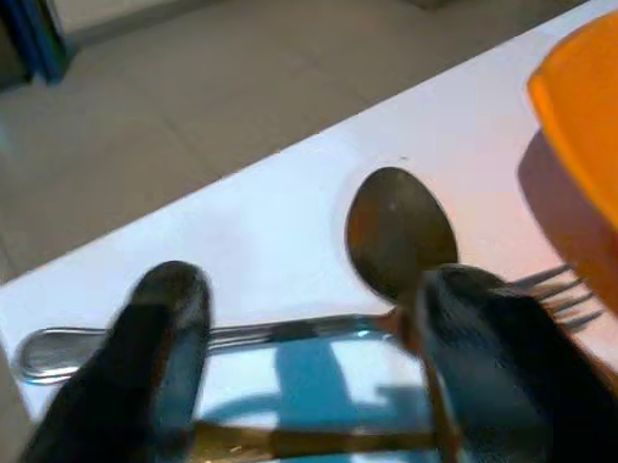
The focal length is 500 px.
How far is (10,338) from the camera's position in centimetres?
16.0

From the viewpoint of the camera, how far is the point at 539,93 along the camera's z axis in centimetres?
16.1

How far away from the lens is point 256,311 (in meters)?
0.169

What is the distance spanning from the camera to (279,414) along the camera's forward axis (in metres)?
0.148

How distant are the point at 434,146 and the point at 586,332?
0.321 ft

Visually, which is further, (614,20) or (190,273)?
(614,20)

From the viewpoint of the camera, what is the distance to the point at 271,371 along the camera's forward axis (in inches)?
6.14

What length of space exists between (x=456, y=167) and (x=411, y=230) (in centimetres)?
4.7

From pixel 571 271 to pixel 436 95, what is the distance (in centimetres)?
10.9

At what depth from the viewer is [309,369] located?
0.157m

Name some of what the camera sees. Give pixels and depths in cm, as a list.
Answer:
- fork [257, 330]: 16.4 cm

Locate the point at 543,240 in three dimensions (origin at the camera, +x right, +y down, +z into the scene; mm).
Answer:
(89, 4, 194)

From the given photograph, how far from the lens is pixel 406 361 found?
159 millimetres

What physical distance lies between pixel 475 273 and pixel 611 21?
145 mm

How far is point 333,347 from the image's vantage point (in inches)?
6.37

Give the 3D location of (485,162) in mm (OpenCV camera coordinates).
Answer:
(76, -30, 220)

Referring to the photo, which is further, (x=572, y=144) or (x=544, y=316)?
(x=572, y=144)

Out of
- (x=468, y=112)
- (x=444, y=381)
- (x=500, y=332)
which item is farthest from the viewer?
(x=468, y=112)
